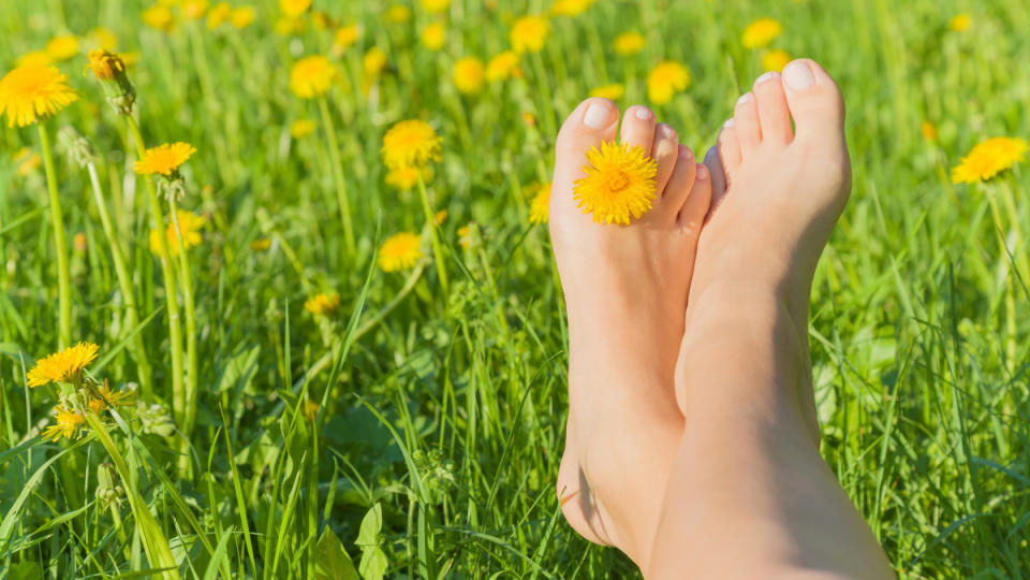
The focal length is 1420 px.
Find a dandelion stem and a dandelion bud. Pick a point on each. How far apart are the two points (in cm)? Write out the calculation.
Dandelion stem: pixel (168, 283), depth ≈ 69.3 cm
Dandelion bud: pixel (113, 80), depth ≈ 68.1 cm
Difference across the image ≈ 10.0 cm
Depth difference = 69.3 - 68.1 = 1.2 cm
Distance = √(difference across the image² + depth difference²) = √(10.0² + 1.2²) = 10.1 cm
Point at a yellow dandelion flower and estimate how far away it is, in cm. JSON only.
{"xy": [616, 184], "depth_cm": 73.6}
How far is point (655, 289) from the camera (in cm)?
75.4
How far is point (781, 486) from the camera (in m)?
0.559
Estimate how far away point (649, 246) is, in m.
0.772
